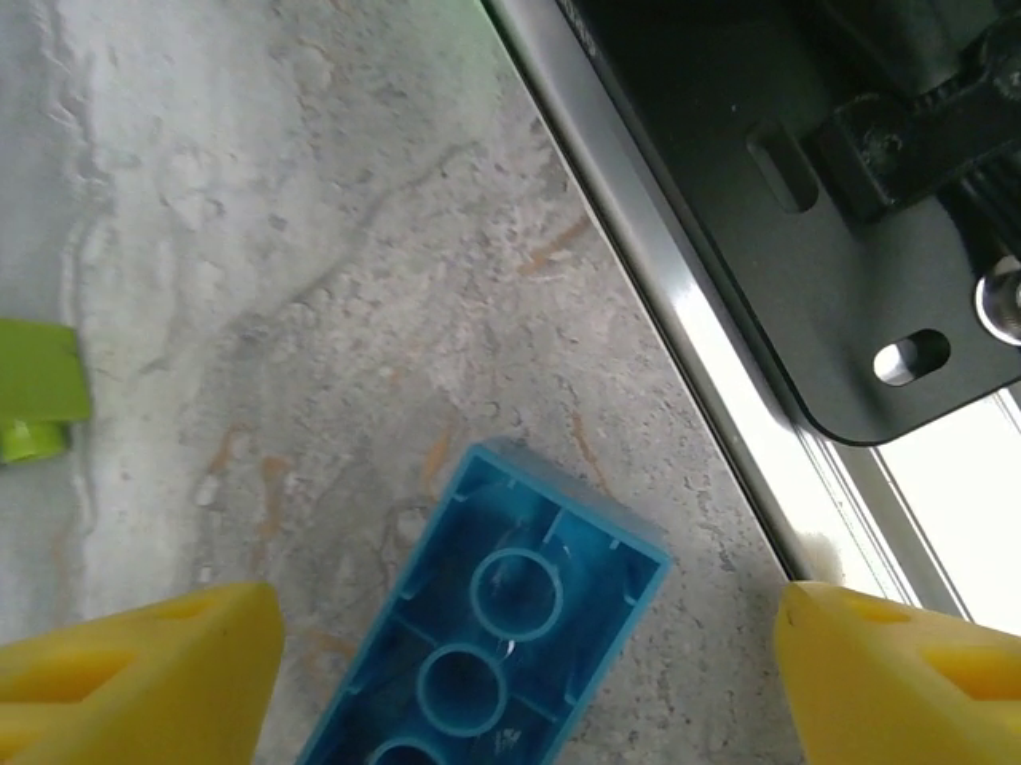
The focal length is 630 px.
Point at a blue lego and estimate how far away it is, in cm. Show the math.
Pixel: (495, 638)
Edges: (389, 596), (586, 704)
Size in the image = √((586 − 389)² + (704 − 596)²) = 225 px
Actual size ≈ 3.1 cm
Depth = focal length × actual size / size in the image = 630 × 3.1 / 225 = 8.7 cm
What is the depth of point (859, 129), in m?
0.088
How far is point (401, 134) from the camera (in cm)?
11.5
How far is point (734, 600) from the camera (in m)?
0.104
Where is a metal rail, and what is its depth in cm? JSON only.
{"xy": [702, 351], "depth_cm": 10.6}
